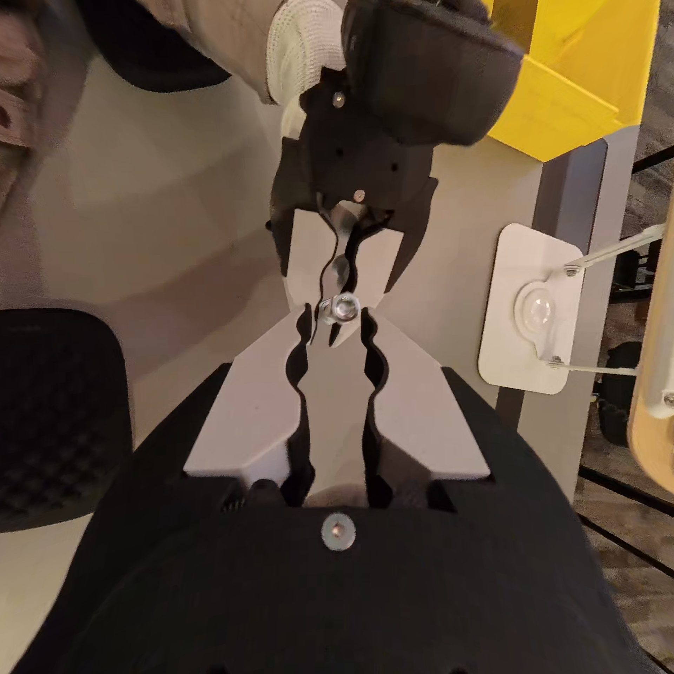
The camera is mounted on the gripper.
1. What's the depth to the nut at <341, 310>?
1: 28.6 cm
2: 15.9 cm
2
2. Which of these two is further from the camera: pixel <418, 187>, pixel <395, 394>?
1: pixel <418, 187>
2: pixel <395, 394>
1
3. Which would the camera see as farther away: pixel <595, 426> or pixel <533, 334>?
1: pixel <533, 334>
2: pixel <595, 426>
2
4. Pixel <407, 391> and pixel <9, 431>: which of them is farther from the lens?
1: pixel <9, 431>
2: pixel <407, 391>
1
5. Is pixel <152, 532> less than 12 cm away from where the picture was taken?
1: Yes
2: No
1
6. Using depth, how far is the nut at <341, 310> from pixel <407, 391>?
1: 31.8 cm
2: 62.1 cm
3: 16.3 cm
4: 8.3 cm
4
